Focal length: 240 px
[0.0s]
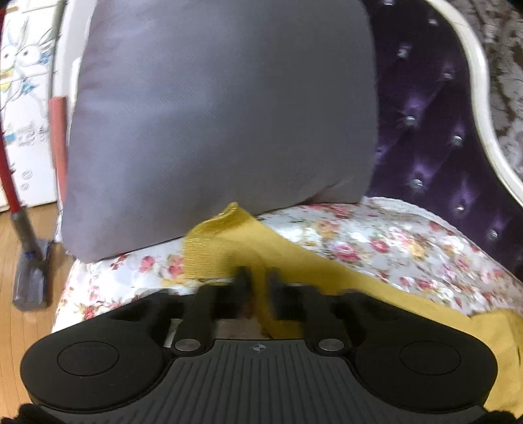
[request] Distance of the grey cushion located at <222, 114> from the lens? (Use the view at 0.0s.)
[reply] 14.8 centimeters
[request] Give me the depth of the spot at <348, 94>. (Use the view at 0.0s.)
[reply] 21.3 centimeters
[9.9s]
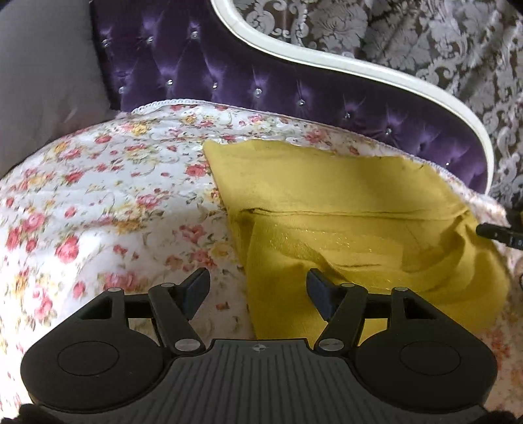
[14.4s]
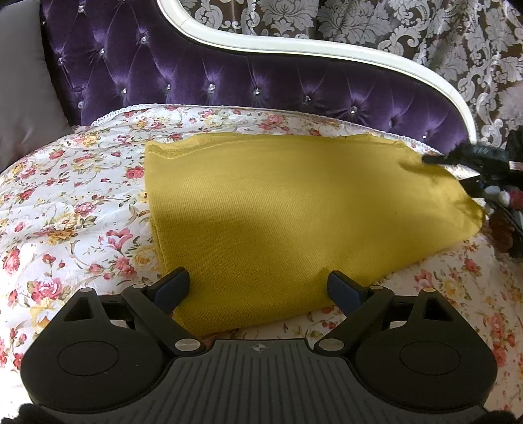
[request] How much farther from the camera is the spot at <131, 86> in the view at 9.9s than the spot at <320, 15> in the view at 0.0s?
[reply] 23.2 centimeters
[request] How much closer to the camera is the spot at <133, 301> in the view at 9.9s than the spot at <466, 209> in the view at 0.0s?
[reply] 24.1 centimeters
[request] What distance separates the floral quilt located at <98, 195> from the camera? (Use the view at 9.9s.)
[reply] 19.9 centimeters
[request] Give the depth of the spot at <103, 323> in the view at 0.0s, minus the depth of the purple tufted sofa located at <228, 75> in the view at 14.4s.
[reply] -34.7 centimeters
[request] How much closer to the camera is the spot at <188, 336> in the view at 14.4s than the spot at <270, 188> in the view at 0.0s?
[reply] 12.7 centimeters
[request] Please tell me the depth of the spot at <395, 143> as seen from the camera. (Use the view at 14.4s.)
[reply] 37.3 centimeters
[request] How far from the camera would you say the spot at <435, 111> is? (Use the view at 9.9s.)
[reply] 38.9 centimeters
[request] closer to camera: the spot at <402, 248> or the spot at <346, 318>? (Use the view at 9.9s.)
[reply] the spot at <346, 318>
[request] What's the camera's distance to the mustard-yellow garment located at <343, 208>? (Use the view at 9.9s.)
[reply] 23.6 centimeters
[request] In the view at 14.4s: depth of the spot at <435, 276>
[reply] 15.7 centimeters
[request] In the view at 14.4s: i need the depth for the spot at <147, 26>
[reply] 33.9 centimeters
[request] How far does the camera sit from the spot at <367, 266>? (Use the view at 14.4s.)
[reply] 15.9 centimeters
